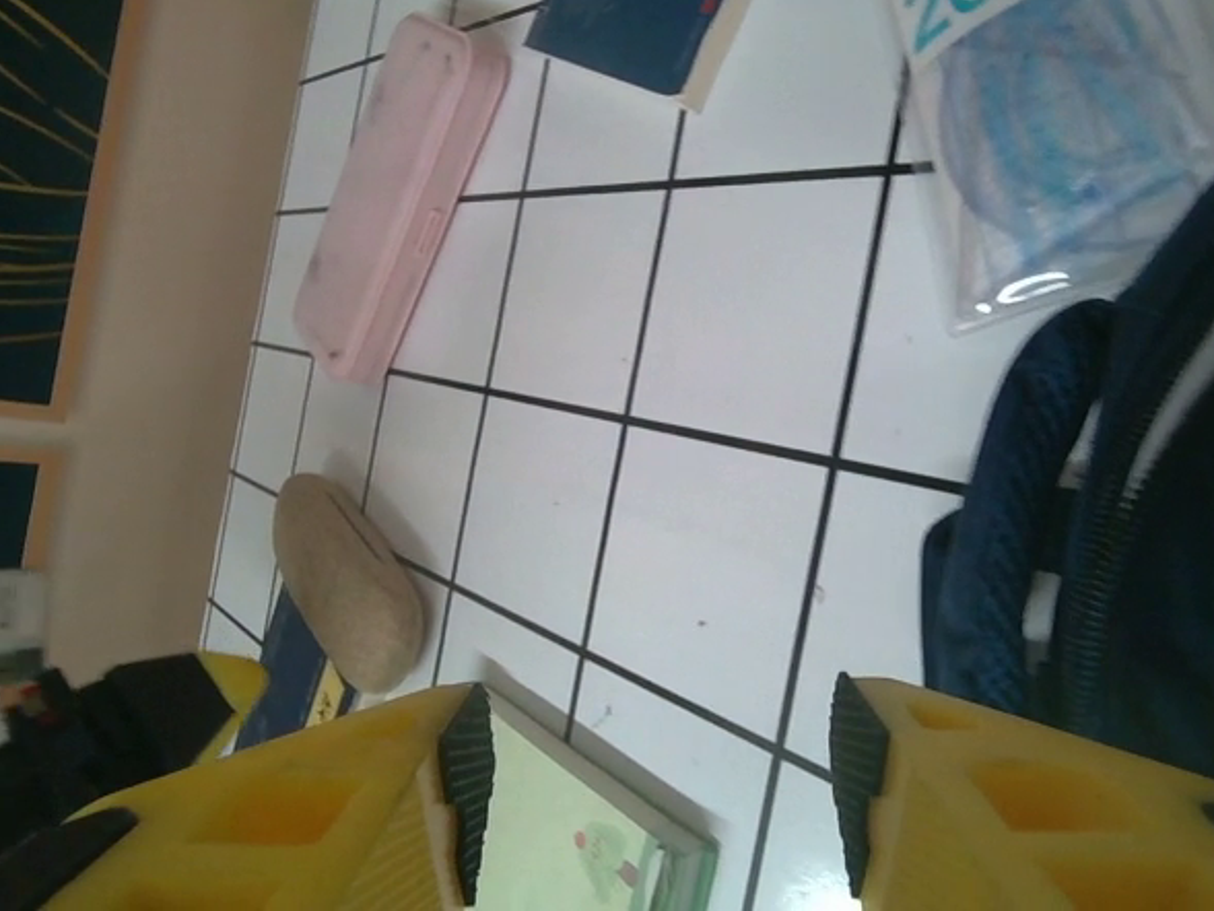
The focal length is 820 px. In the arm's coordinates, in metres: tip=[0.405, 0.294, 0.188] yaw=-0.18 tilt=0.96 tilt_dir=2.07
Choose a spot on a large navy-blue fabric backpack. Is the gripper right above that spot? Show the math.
Large navy-blue fabric backpack: pixel (1171, 664)
Where the gripper would land: (1000, 671)
Offset right in the image ≈ 0.021 m
Offset up in the image ≈ 0.000 m
Image right, in the arm's axes = (cos(yaw), sin(yaw)) = (cos(-0.18), sin(-0.18)) = (0.984, -0.179)
Image up, in the arm's axes = (-sin(yaw), cos(yaw)) = (0.179, 0.984)
Move = offset right × image right + offset up × image up = 0.021 × (0.984, -0.179) + 0.000 × (0.179, 0.984) = (0.021, -0.004) m
Goal = tip + move = (0.405, 0.294) + (0.021, -0.004) = (0.426, 0.290) m
Distance to move = √(0.021² + (-0.004)²) = 0.021 m
Lined up (within 0.02 m)? 0.021 ≥ 0.02, so no
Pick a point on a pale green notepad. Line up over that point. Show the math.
Pale green notepad: pixel (576, 844)
Where the gripper would land: (1000, 671)
Offset right in the image ≈ -0.190 m
Offset up in the image ≈ -0.073 m
Image right, in the arm's axes = (cos(yaw), sin(yaw)) = (cos(-0.18), sin(-0.18)) = (0.984, -0.179)
Image up, in the arm's axes = (-sin(yaw), cos(yaw)) = (0.179, 0.984)
Move = offset right × image right + offset up × image up = -0.190 × (0.984, -0.179) + (-0.073) × (0.179, 0.984) = (-0.200, -0.038) m
Goal = tip + move = (0.405, 0.294) + (-0.200, -0.038) = (0.205, 0.256) m
Distance to move = √((-0.200)² + (-0.038)²) = 0.204 m
Lined up to begin with (within 0.02 m)? 0.204 ≥ 0.02, so no
